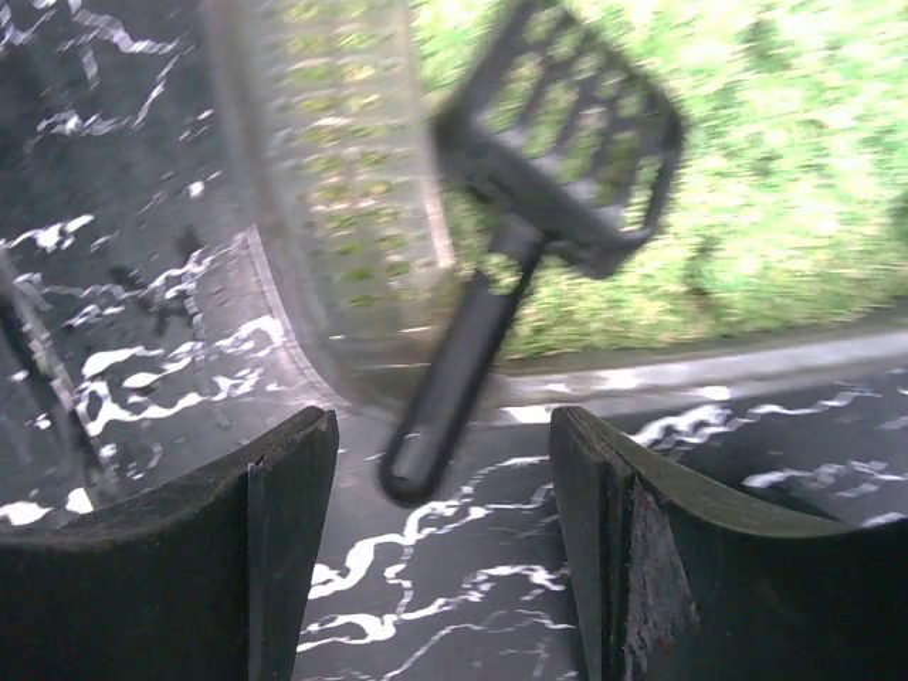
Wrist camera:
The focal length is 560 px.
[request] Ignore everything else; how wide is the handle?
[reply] 19 mm
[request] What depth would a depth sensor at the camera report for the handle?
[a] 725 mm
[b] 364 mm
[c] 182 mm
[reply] [c] 182 mm
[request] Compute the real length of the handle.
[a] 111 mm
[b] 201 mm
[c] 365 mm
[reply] [a] 111 mm
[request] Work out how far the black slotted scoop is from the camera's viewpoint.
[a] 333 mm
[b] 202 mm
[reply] [b] 202 mm
